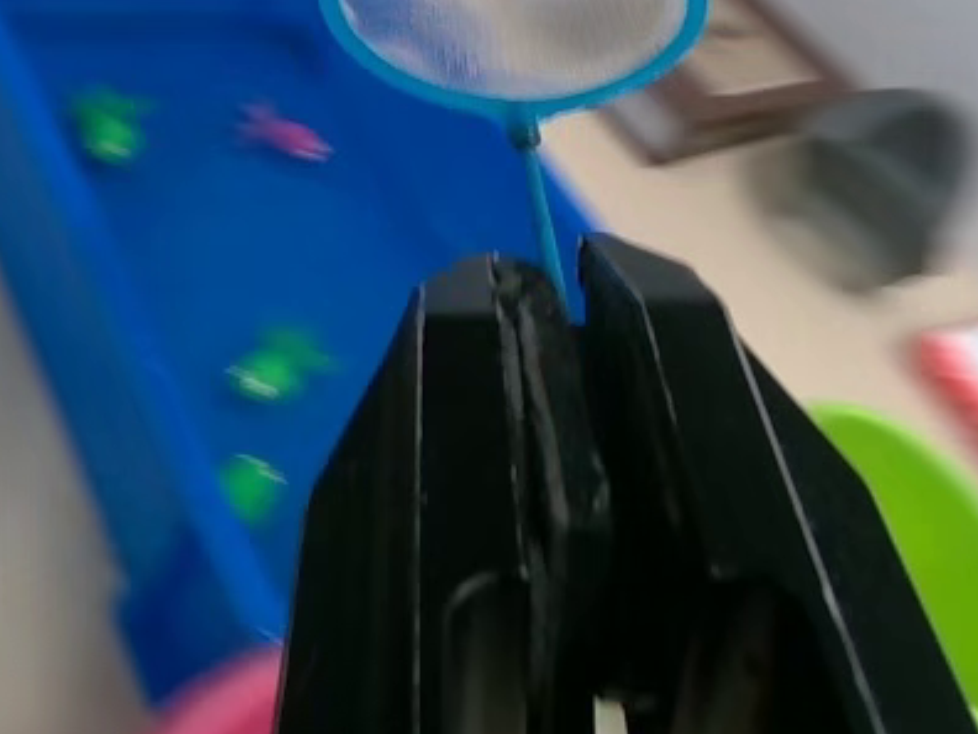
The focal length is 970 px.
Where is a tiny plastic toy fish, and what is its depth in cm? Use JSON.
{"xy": [109, 117], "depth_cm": 34.1}
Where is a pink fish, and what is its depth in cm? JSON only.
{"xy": [263, 124], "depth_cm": 38.0}
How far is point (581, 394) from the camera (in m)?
0.07
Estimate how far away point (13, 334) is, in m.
0.29
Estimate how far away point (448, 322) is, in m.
0.07
